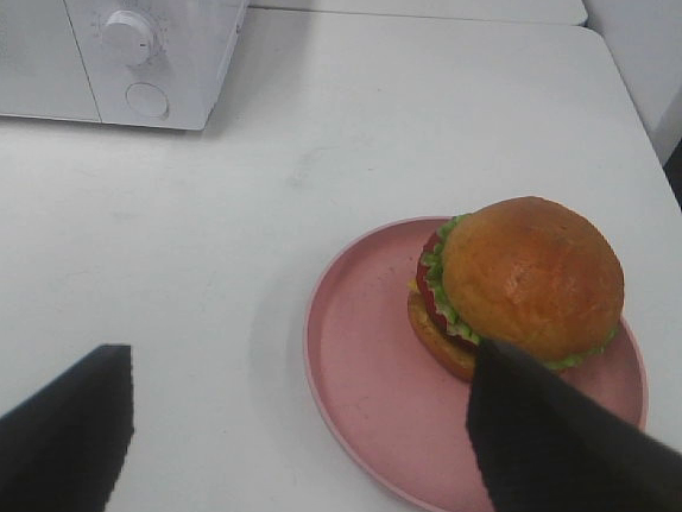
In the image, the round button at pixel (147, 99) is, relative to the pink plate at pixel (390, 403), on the left.
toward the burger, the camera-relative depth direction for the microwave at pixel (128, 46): closer
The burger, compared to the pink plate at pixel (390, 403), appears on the right side in the image.
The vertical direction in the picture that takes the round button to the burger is down.
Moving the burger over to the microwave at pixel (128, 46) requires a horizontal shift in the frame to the left.
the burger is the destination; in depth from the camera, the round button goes closer
